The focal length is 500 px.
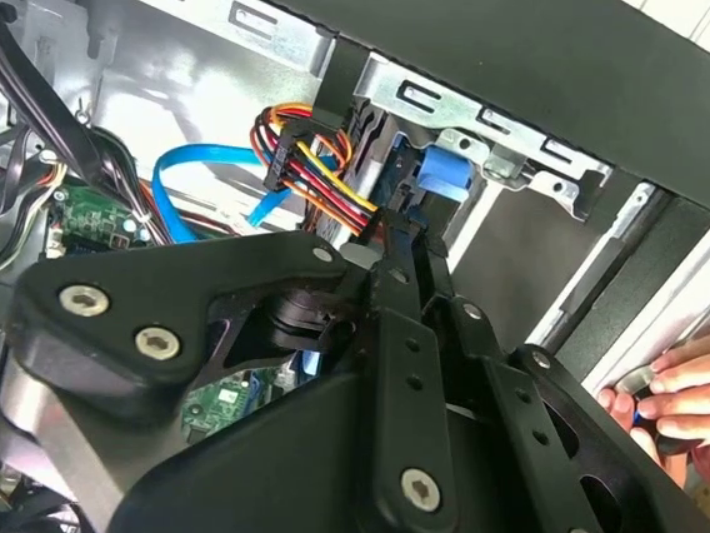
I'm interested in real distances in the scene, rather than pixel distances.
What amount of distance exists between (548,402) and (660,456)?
1.259 ft

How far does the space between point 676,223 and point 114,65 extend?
29.3 cm

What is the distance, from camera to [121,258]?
80 millimetres

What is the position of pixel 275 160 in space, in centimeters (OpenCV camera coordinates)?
(-2.6, -3.5, 16.7)

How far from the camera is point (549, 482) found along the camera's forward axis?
7.3 cm

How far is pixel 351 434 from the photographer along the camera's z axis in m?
0.076

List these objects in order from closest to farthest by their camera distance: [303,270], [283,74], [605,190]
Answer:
[303,270] → [605,190] → [283,74]

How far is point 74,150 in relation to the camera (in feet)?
0.629

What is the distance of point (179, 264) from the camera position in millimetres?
85

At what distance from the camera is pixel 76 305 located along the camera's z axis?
2.70 inches

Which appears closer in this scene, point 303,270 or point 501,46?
point 303,270

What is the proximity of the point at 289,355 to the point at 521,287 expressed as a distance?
5.91 inches

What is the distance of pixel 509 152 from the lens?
160 millimetres

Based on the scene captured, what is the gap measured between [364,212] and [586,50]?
7.9cm

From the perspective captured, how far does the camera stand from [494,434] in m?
0.086

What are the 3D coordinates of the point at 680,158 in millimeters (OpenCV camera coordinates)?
(97, -32, 145)

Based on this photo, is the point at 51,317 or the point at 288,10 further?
the point at 288,10

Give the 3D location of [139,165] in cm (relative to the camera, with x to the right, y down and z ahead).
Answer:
(-13.5, -6.3, 31.5)

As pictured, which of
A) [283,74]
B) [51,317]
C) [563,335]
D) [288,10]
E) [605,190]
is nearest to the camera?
[51,317]

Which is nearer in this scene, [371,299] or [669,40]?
[371,299]

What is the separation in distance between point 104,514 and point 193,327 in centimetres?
2.7

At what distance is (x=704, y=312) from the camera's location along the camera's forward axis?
1.315 feet

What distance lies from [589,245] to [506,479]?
118 mm
